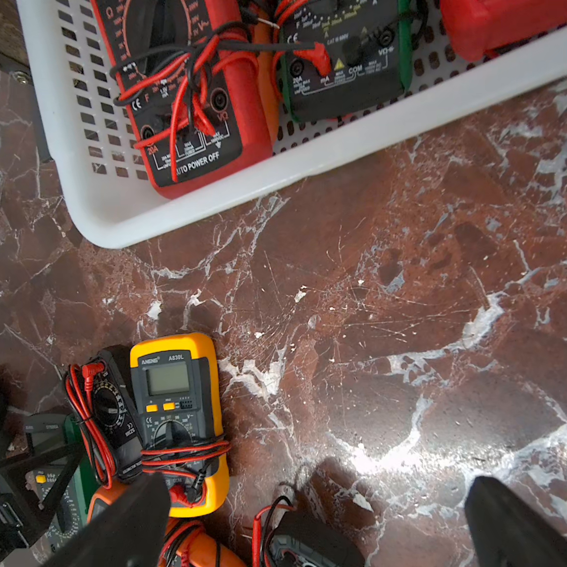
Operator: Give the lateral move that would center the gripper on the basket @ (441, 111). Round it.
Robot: right 2 in
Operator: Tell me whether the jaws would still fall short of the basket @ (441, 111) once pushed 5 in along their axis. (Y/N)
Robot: N
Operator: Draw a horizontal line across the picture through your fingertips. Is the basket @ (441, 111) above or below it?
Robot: above
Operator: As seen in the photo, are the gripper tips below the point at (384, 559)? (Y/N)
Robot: N
